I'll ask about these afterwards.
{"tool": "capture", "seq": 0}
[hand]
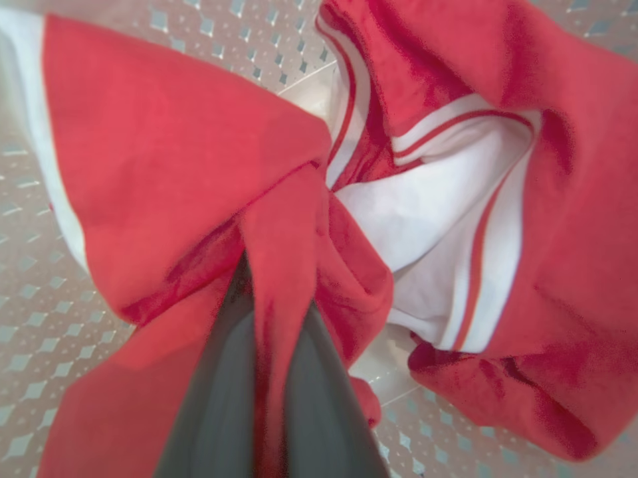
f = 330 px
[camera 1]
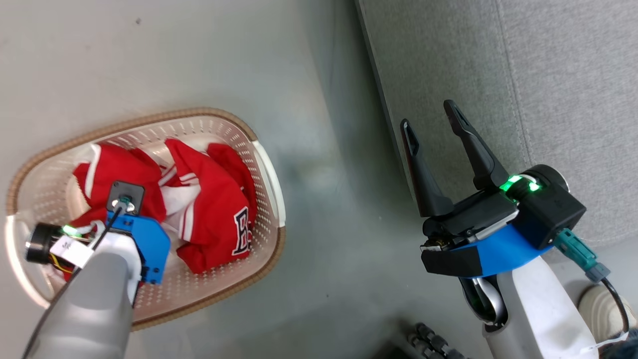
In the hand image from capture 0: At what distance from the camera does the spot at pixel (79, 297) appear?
5.4 inches
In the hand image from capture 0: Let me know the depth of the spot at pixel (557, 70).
3.6 inches
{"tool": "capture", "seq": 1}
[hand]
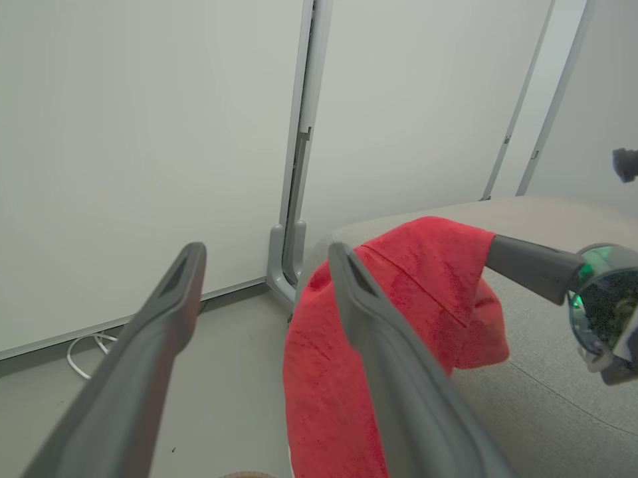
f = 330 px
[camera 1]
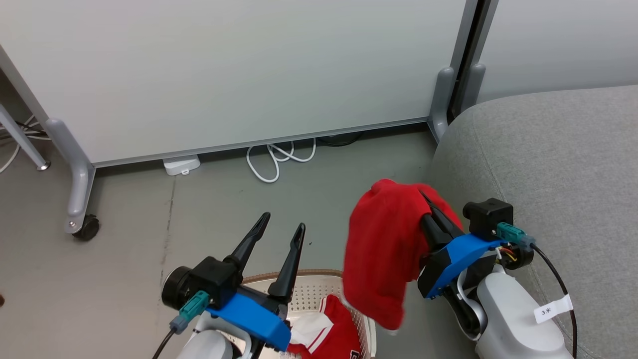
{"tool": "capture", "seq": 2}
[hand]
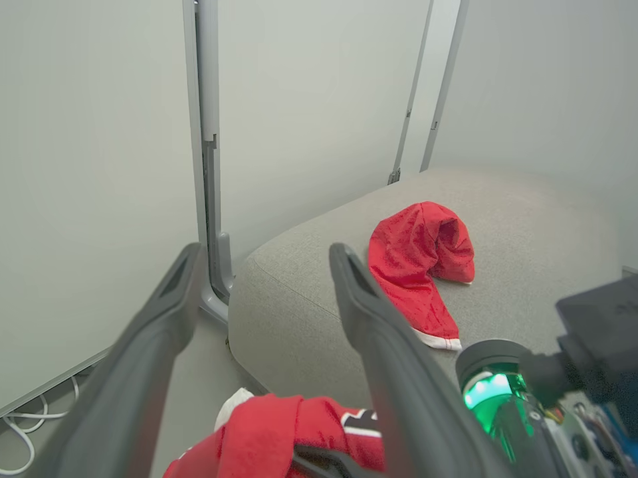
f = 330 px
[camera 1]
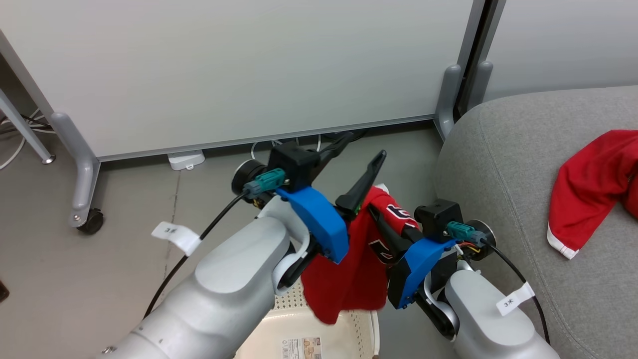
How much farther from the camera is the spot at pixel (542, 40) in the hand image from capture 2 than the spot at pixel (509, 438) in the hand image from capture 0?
37.8 inches
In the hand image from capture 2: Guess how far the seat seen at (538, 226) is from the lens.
28.7 inches
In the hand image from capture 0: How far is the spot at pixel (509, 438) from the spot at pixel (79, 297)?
7.9 inches
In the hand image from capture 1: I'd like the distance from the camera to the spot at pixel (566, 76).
49.7 inches
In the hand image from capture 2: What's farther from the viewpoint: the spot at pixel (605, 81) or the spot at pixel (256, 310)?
the spot at pixel (605, 81)
